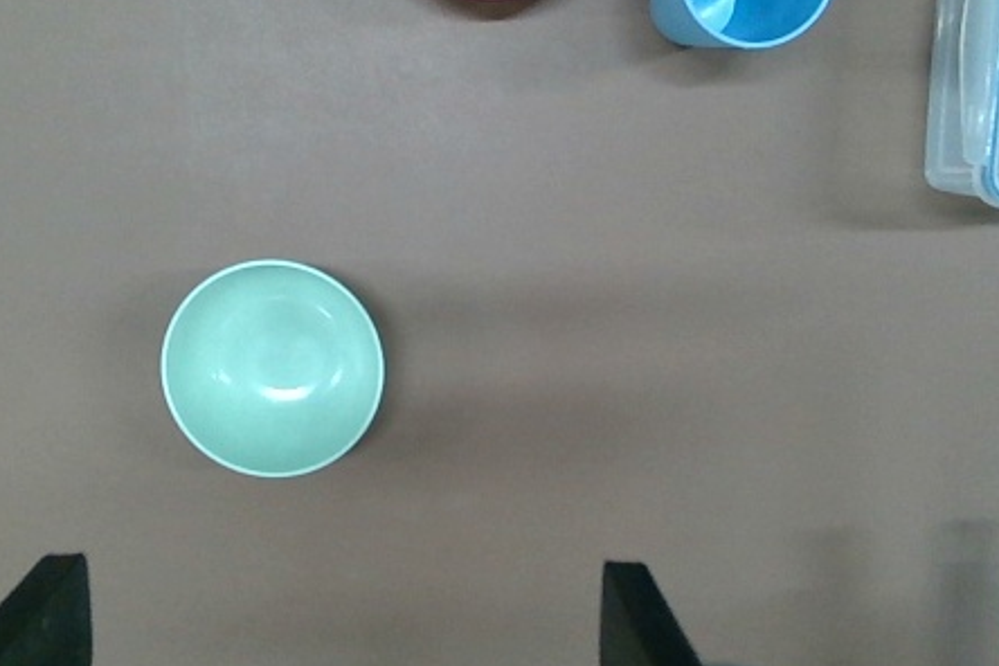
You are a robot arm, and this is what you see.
The width across the green bowl at pixel (273, 358) works out to 0.135 m.
The distance from the camera to the green bowl at pixel (273, 358) comes out to 0.568 m.
